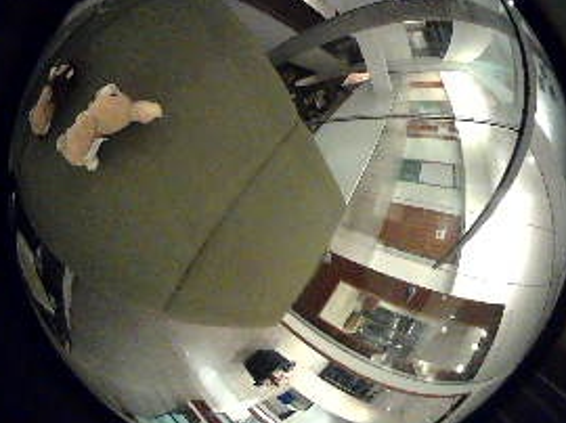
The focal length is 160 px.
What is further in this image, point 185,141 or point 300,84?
point 300,84

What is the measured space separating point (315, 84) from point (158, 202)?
279.83 inches

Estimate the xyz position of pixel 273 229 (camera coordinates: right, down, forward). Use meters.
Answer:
(-0.031, 0.058, 0.514)

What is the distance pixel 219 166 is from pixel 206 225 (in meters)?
0.142

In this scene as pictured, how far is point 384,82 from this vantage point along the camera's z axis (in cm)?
301.2

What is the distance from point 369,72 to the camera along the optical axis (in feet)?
9.849

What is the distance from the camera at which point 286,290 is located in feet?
2.159

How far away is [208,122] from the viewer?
29.5 centimetres

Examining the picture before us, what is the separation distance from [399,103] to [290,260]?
4920 mm

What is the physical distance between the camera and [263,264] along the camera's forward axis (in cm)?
52.2

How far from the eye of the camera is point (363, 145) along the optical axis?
95.91 inches

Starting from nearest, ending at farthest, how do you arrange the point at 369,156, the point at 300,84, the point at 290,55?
the point at 369,156, the point at 290,55, the point at 300,84

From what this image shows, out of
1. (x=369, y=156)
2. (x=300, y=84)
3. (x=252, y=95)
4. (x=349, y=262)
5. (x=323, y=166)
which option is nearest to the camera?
(x=252, y=95)

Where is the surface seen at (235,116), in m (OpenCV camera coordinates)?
(-0.118, -0.226, 0.332)

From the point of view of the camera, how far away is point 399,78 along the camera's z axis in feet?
10.394

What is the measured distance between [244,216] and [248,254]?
12.2 centimetres

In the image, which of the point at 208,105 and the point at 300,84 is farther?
the point at 300,84

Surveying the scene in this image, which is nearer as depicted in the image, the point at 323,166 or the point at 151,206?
the point at 151,206

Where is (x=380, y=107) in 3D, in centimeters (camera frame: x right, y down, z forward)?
(244.6, -253.1, 297.9)

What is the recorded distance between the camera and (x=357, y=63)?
3910 mm

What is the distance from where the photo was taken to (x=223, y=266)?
0.420m

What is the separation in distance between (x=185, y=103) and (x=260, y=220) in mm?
358

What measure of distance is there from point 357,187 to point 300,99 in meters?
4.967
